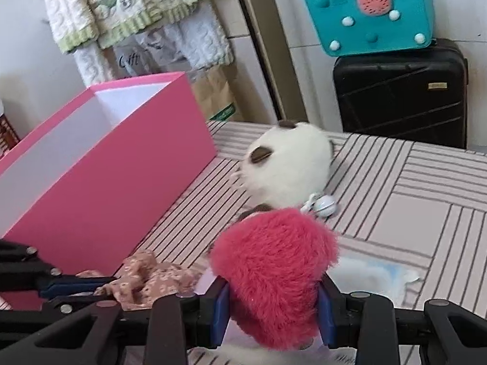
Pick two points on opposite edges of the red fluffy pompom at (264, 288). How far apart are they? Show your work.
Physical size ≈ 5.4 cm
Opposite edges: (251, 336), (287, 209)
Size in pixels = sqrt((287 - 251)^2 + (336 - 209)^2) = 132 px
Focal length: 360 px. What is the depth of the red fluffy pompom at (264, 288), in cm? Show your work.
Distance = focal length * physical size / size in pixels = 360 * 5.4 / 132 = 14.7 cm
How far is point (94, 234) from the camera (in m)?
0.28
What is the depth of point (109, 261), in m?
0.30
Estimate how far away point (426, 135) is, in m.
0.85
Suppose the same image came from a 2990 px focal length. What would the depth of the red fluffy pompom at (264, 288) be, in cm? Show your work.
Distance = focal length * physical size / size in pixels = 2990 * 5.4 / 132 = 122.3 cm
